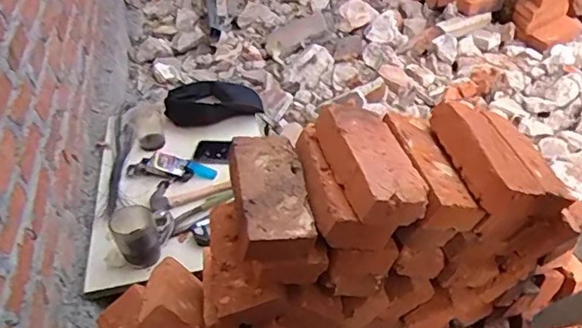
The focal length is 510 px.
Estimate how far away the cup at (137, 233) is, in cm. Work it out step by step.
Edge pixels: (136, 205), (137, 268)
Real size ≈ 11.3 cm
Apparent size = √((137 - 136)² + (268 - 205)²) = 63 px
Depth = focal length · real size / apparent size = 510 · 11.3 / 63 = 91.5 cm
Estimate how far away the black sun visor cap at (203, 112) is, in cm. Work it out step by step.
Edge pixels: (164, 113), (258, 94)
Real size ≈ 24.4 cm
Apparent size = √((258 - 164)² + (113 - 94)²) = 96 px
Depth = focal length · real size / apparent size = 510 · 24.4 / 96 = 129.6 cm
